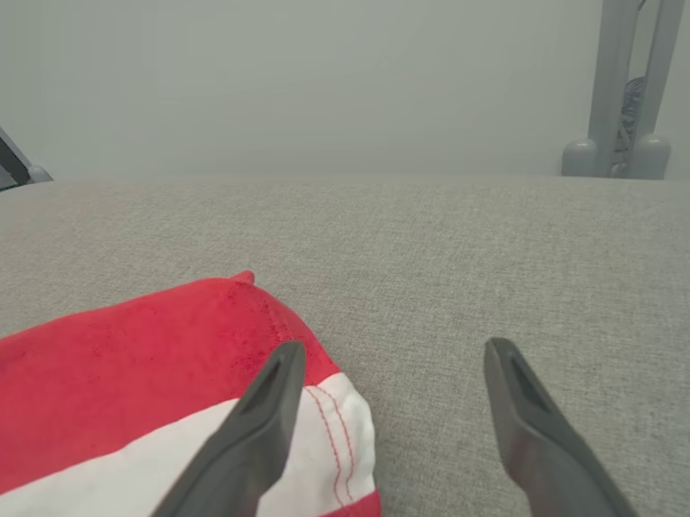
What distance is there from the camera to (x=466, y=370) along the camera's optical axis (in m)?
0.168

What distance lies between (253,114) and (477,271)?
1.697 feet

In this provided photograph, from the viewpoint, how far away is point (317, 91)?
0.591m

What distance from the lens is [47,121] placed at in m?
0.815

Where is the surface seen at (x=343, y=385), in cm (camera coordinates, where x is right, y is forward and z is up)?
(-0.1, 14.1, -4.1)

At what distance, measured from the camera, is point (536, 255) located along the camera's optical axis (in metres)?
0.213

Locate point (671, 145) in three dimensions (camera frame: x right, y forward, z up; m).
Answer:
(0.365, 0.478, 0.128)

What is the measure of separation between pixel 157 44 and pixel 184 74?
44 mm

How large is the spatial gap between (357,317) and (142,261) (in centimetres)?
16.2

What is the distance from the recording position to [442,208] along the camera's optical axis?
0.271m

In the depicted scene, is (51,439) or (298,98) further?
(298,98)

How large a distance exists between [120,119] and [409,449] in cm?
75.8

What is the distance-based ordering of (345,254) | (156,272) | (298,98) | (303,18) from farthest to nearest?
(298,98)
(303,18)
(156,272)
(345,254)

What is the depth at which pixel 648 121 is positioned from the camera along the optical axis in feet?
1.556

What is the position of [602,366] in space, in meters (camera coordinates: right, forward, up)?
(0.096, 0.154, -0.040)

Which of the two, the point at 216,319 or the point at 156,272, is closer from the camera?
the point at 216,319

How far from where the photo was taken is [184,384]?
0.130 metres

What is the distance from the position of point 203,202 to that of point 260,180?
0.049 metres

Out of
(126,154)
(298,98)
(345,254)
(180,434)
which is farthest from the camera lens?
(126,154)

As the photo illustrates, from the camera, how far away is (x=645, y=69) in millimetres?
449

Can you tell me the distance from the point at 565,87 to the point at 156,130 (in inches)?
22.97

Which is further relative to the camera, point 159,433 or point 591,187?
point 591,187

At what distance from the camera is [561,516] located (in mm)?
57
